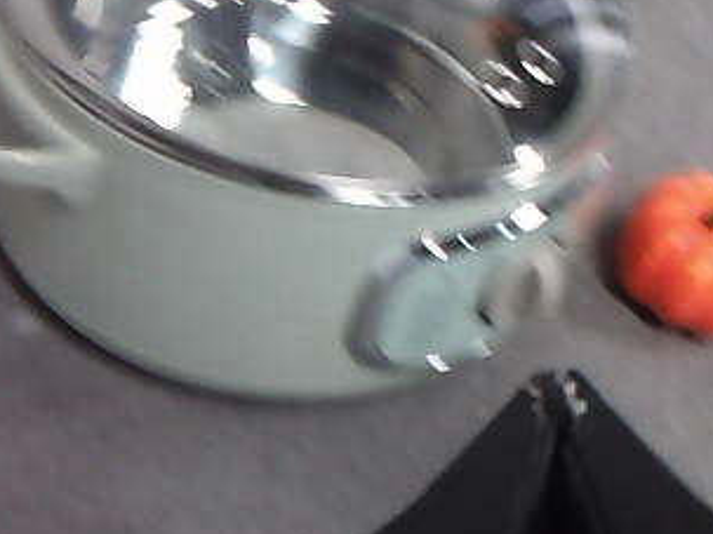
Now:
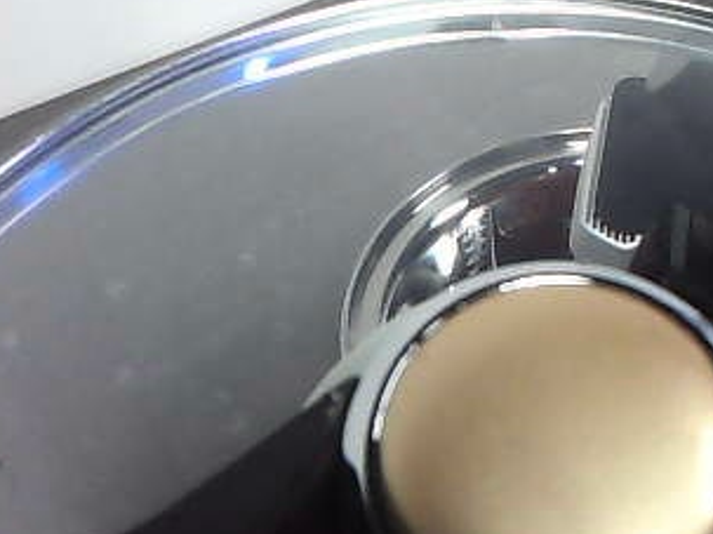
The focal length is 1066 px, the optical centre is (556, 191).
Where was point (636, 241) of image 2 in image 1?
out of view
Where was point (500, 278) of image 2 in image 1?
moved
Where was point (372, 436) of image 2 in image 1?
moved
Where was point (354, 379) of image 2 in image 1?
moved
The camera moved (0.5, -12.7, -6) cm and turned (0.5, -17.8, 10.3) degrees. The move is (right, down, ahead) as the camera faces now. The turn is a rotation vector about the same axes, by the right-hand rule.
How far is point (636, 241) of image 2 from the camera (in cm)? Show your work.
Match in image 1: out of view, so can't triangulate
Depth: about 21.5 cm
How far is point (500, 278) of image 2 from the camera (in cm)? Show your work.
Match in image 1: it moved, so can't triangulate
Depth: about 11.7 cm
